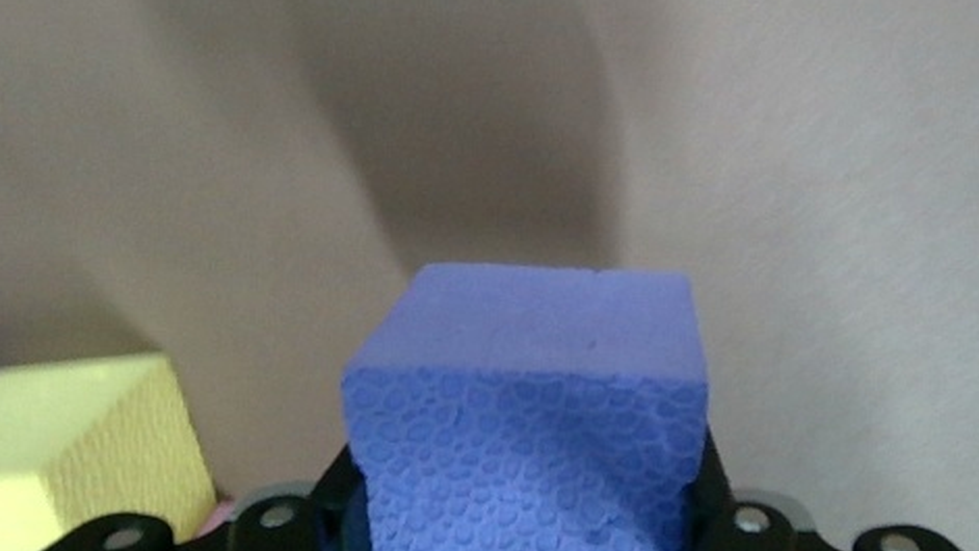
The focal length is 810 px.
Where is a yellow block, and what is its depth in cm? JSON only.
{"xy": [48, 448], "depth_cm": 21.5}
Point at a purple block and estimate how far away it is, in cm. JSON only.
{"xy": [524, 406], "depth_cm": 13.0}
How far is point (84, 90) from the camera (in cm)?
23.3
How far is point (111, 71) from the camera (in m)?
0.230
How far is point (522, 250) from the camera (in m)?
0.238
